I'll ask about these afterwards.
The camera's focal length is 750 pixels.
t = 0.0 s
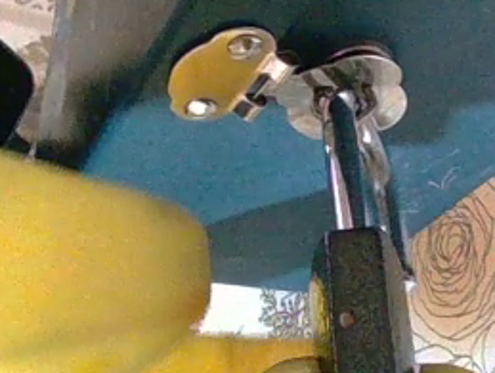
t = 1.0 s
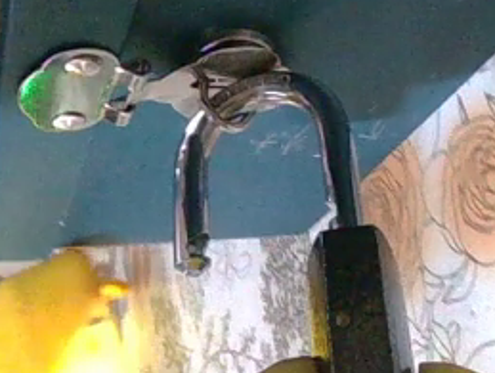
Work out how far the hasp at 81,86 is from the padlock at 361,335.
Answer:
5.2 cm
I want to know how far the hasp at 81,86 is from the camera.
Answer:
10.8 cm
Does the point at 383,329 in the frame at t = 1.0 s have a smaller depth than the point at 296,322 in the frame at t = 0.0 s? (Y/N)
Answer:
Y
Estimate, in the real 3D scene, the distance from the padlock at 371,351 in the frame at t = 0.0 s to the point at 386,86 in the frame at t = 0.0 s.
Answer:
4.1 cm
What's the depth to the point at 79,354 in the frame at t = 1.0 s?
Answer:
17.3 cm
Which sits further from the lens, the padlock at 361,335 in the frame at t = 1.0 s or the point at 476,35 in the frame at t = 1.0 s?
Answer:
The point at 476,35 in the frame at t = 1.0 s
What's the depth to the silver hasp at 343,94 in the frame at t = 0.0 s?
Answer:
10.6 cm
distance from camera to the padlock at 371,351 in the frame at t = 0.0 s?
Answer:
8.4 cm
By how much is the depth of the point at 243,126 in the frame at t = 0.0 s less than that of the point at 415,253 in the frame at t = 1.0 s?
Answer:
3.4 cm
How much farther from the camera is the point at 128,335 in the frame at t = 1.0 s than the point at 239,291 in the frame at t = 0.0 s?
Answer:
29.8 cm
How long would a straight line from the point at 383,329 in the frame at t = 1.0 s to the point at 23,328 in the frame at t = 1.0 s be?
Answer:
11.5 cm
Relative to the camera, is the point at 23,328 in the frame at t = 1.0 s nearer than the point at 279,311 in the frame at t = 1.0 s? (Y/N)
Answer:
Y
